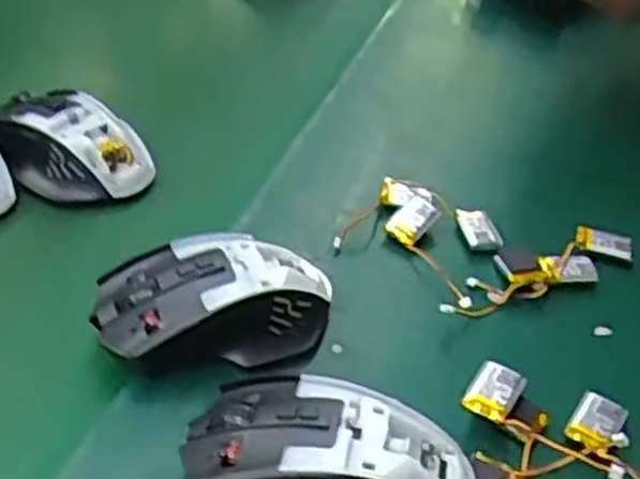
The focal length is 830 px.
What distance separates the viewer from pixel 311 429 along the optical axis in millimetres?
322

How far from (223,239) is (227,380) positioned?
0.07m

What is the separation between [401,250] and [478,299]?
56 mm

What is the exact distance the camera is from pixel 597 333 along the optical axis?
1.460 ft

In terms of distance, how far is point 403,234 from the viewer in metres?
0.48

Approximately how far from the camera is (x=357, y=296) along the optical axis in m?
0.45

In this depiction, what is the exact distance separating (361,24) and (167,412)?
61.6 cm

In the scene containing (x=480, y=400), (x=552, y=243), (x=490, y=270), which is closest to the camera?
(x=480, y=400)

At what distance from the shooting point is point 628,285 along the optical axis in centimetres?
48.7

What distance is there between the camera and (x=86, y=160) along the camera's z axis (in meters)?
0.49

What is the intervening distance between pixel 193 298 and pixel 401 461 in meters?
0.12

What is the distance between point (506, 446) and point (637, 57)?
1.339 ft

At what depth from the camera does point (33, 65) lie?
4.839ft

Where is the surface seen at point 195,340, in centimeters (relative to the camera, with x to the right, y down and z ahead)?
(-5.8, 4.7, 39.1)

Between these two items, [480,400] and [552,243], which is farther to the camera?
[552,243]

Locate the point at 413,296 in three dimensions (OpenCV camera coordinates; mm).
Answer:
(52, 31, 458)

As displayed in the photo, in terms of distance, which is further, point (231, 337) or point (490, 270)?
point (490, 270)

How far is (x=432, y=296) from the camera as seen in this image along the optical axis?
456mm

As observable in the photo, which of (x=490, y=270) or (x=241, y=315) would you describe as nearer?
(x=241, y=315)

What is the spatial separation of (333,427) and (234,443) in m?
0.04

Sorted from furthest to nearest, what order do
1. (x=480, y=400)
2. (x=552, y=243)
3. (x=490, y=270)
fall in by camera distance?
1. (x=552, y=243)
2. (x=490, y=270)
3. (x=480, y=400)

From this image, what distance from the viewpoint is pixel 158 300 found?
386mm

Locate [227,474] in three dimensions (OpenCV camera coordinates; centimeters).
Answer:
(-3.5, 8.9, 31.8)
